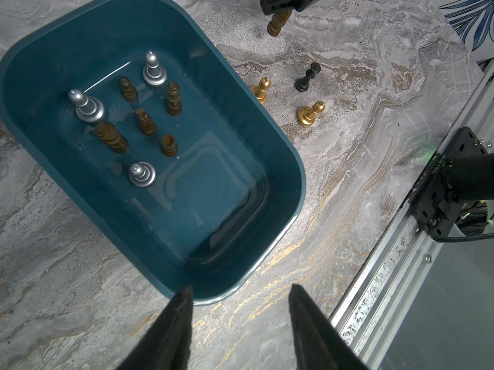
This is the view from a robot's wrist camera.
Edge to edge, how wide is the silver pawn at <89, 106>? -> roughly 22 millimeters
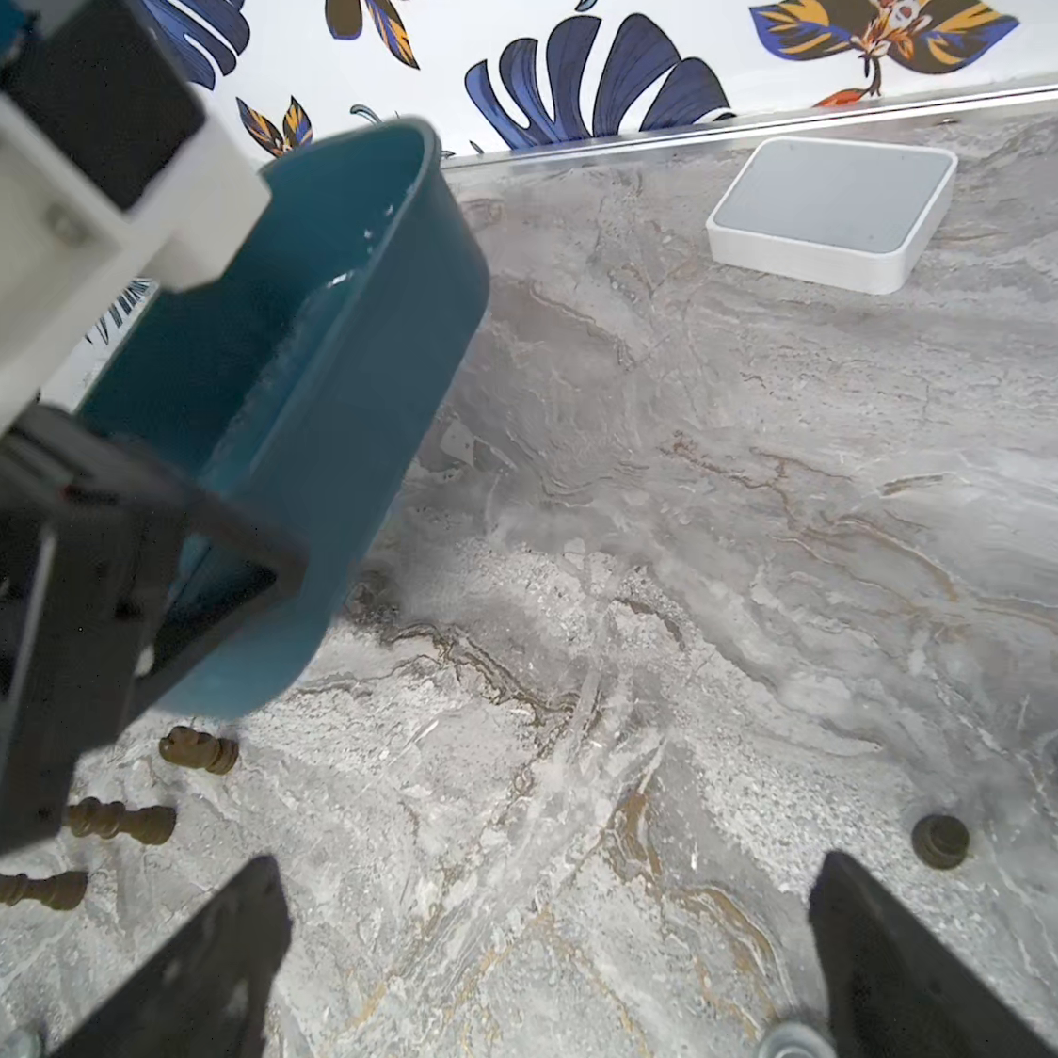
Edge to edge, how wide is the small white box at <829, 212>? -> roughly 107 millimeters
